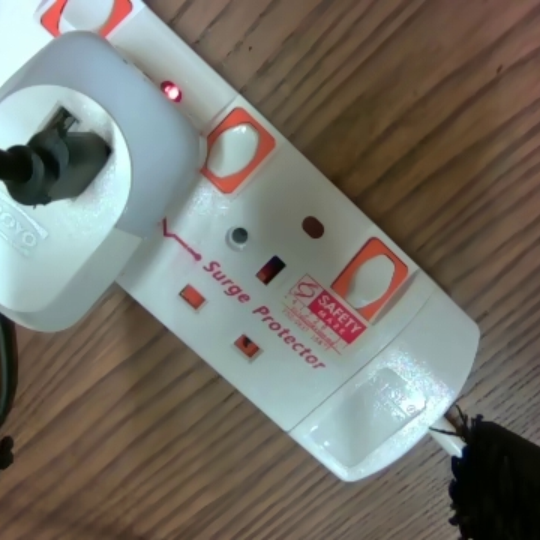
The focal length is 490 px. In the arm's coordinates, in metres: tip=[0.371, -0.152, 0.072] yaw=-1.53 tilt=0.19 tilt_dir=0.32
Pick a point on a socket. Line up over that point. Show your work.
Socket: at (279, 300)
Going straight down, the gripper lands at: (241, 343)
Offset right in the image ≈ 0.011 m
Offset up in the image ≈ 0.014 m
Image right, in the arm's axes = (cos(yaw), sin(yaw)) = (cos(-1.53), sin(-1.53)) = (0.041, -0.999)
Image up, in the arm's axes = (-sin(yaw), cos(yaw)) = (0.999, 0.041)
Move = offset right * image right + offset up * image up = 0.011 * (0.041, -0.999) + 0.014 * (0.999, 0.041) = (0.014, -0.010) m
Goal = tip + move = (0.371, -0.152) + (0.014, -0.010) = (0.385, -0.162) m
Distance to move = sqrt(0.014^2 + (-0.010)^2) = 0.017 m
Lined up to begin with (within 0.02 m)? 0.017 < 0.02, so yes
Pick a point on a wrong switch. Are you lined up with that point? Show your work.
Wrong switch: at (236, 150)
Going straight down, the gripper lands at: (241, 343)
Offset right in the image ≈ -0.002 m
Offset up in the image ≈ 0.056 m
Image right, in the arm's axes = (cos(yaw), sin(yaw)) = (cos(-1.53), sin(-1.53)) = (0.041, -0.999)
Image up, in the arm's axes = (-sin(yaw), cos(yaw)) = (0.999, 0.041)
Move = offset right * image right + offset up * image up = -0.002 * (0.041, -0.999) + 0.056 * (0.999, 0.041) = (0.056, 0.004) m
Goal = tip + move = (0.371, -0.152) + (0.056, 0.004) = (0.427, -0.148) m
Distance to move = sqrt(0.056^2 + 0.004^2) = 0.056 m
Lined up (within 0.02 m)? 0.056 >= 0.02, so no
